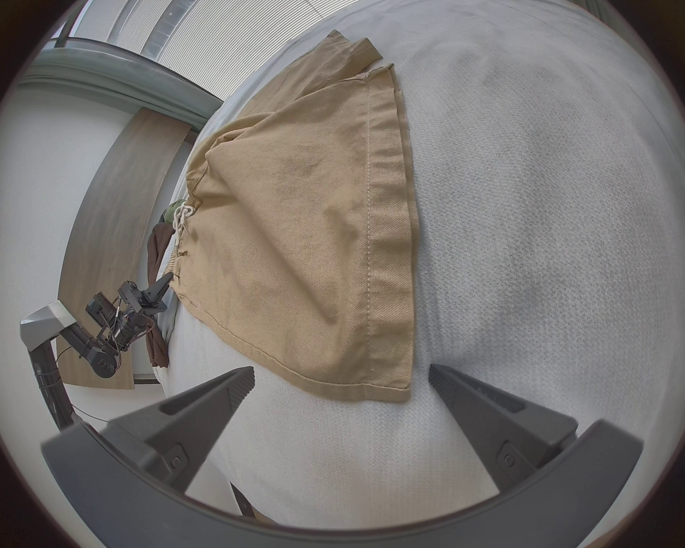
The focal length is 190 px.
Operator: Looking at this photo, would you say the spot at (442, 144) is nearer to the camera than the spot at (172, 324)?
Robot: Yes.
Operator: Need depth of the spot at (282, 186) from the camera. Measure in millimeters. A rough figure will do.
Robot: 125
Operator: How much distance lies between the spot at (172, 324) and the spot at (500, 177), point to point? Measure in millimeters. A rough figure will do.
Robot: 555
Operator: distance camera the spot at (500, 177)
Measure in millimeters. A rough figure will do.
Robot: 64
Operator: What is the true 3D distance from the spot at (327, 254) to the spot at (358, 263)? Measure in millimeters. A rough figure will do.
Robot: 20
